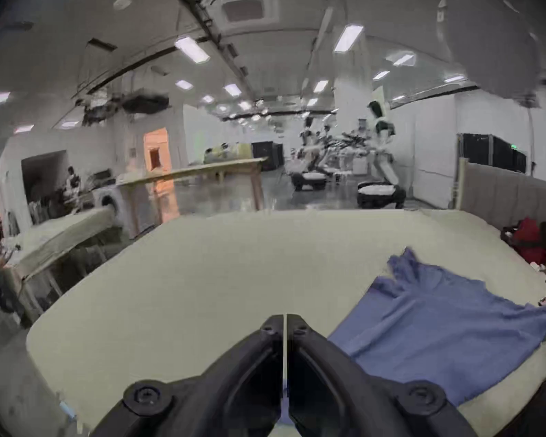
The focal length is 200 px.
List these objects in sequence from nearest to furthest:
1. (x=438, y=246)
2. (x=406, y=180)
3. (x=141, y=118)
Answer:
(x=438, y=246) → (x=406, y=180) → (x=141, y=118)

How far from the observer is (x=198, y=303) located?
1.387ft

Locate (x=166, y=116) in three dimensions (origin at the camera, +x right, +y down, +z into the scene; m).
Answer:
(-3.868, -3.719, 5.816)

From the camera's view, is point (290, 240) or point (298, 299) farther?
point (290, 240)

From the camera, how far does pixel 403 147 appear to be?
2997mm

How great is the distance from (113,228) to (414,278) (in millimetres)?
2139

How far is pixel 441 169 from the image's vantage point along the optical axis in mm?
2097

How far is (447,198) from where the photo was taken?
2.05m

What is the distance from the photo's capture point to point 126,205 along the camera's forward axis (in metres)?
1.96

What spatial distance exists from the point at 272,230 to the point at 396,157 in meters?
3.69

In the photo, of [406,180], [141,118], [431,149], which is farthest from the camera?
[141,118]

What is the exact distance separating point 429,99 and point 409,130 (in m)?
0.78

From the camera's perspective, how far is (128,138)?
5644mm

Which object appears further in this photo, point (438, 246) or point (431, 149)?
point (431, 149)

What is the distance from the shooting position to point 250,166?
179.7 cm

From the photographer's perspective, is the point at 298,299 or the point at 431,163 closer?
the point at 298,299

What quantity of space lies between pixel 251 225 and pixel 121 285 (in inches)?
24.31

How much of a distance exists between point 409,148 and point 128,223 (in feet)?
14.80

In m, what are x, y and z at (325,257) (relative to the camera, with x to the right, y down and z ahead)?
(0.163, 0.122, 0.583)

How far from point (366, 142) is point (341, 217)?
166.7cm

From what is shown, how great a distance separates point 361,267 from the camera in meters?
0.51

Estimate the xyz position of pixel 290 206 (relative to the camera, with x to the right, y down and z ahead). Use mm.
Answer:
(262, -186, 2981)

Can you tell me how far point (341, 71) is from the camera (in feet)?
15.00
